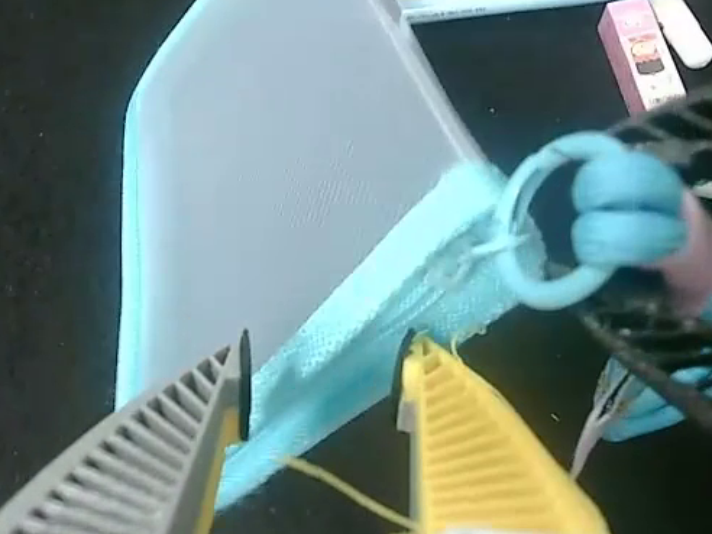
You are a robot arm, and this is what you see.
Report the depth value at the point at x=381, y=520. Use mm. Tell me briefly. Roughly 238 mm.
Determine the distance from the point at x=183, y=259 to the point at x=449, y=61. Use mm. Tell me briefly. My estimate is 144 mm.
farther from camera: the point at x=183, y=259 than the point at x=12, y=96? no
Distance between the point at x=19, y=167 and the point at x=381, y=520 please
Use mm. Tell me briefly. Around 230 mm.
ok so the point at x=650, y=193 and the point at x=449, y=61, which one is further away from the camera in this shot
Tell me briefly. The point at x=449, y=61 is more distant.
I'm checking: the point at x=19, y=167 further than 160 mm from the camera? yes
What is the distance between the camera and the point at x=669, y=130? Use mm. Tell me briefly. It's 101 mm away.
What's the distance between the point at x=650, y=193 and the point at x=669, y=130? Use mm. Tell me briefly. Roughly 17 mm.
